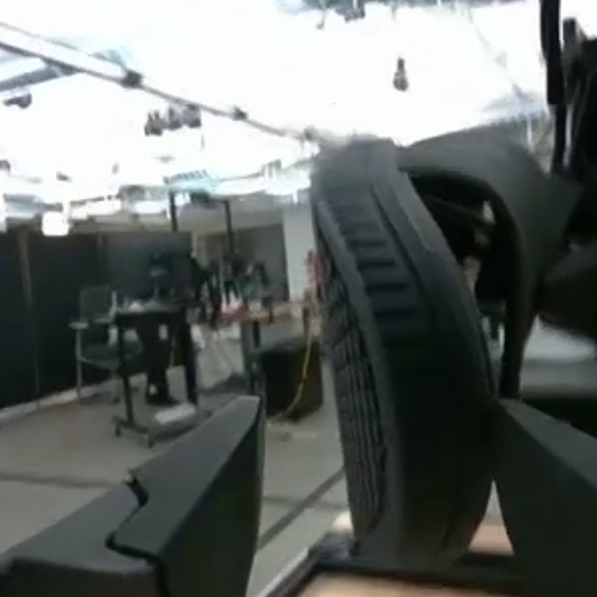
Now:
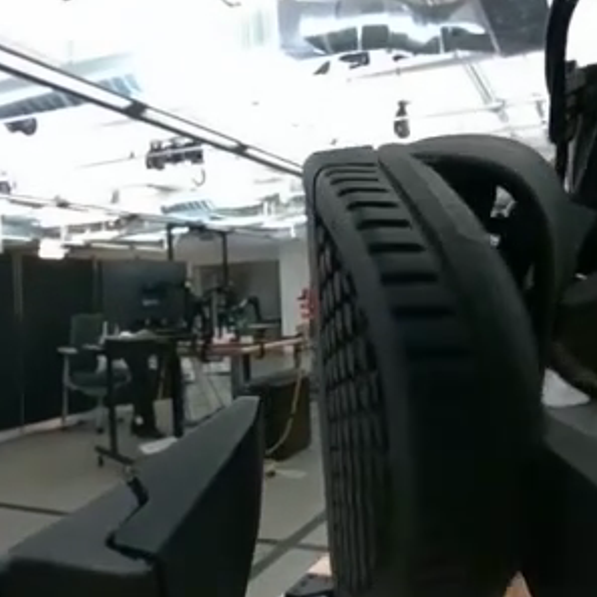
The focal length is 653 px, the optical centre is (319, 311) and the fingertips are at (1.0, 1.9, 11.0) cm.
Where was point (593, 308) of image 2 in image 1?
[573, 283]
